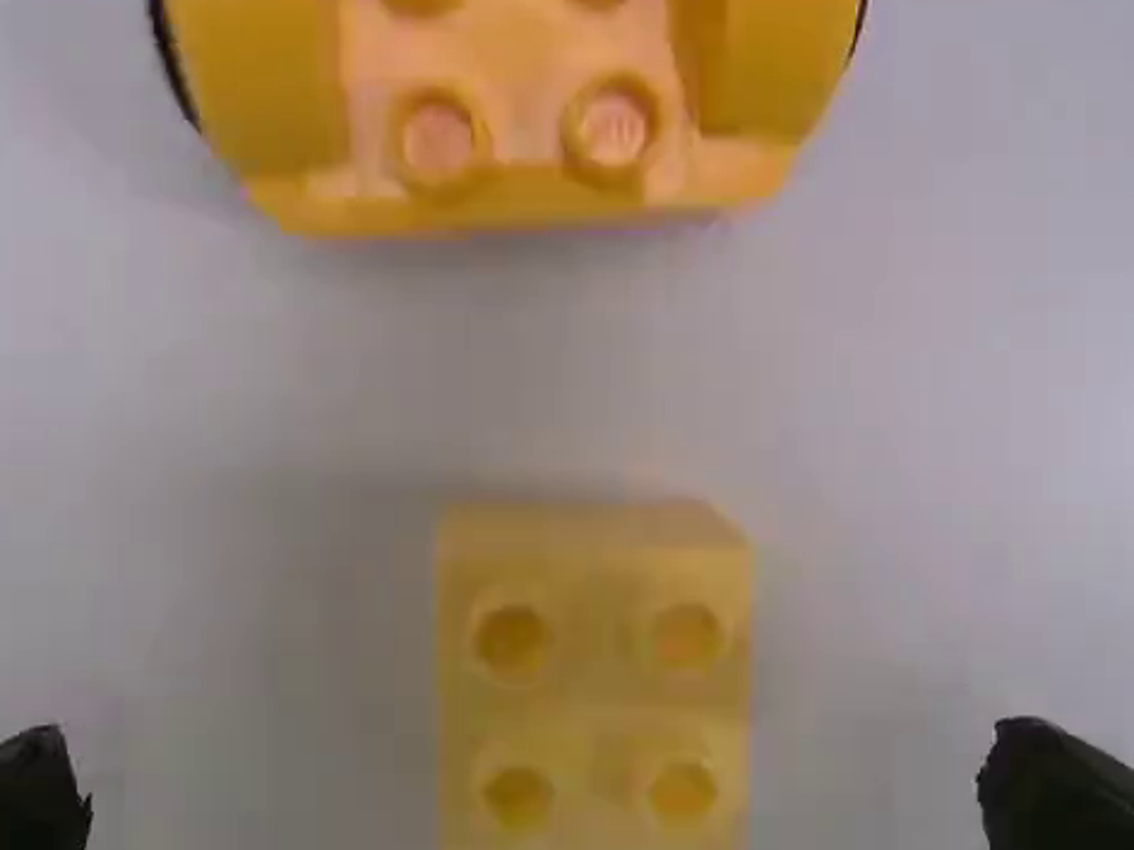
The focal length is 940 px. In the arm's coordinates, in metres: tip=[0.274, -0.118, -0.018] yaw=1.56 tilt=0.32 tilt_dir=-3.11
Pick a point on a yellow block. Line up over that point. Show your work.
Yellow block: at (594, 702)
Spot straight below the gripper: (534, 776)
Error right in the image ≈ 0.006 m
Error up in the image ≈ 0.008 m
Image right, in the arm's axes = (cos(yaw), sin(yaw)) = (cos(1.56), sin(1.56)) = (0.011, 1.000)
Image up, in the arm's axes = (-sin(yaw), cos(yaw)) = (-1.000, 0.011)
Move = error right × image right + error up × image up = 0.006 × (0.011, 1.000) + 0.008 × (-1.000, 0.011) = (-0.008, 0.006) m
Goal = tip + move = (0.274, -0.118) + (-0.008, 0.006) = (0.266, -0.112) m
Length of the move = √((-0.008)² + 0.006²) = 0.010 m
Already lined up (within 0.02 m)? 0.010 < 0.02, so yes
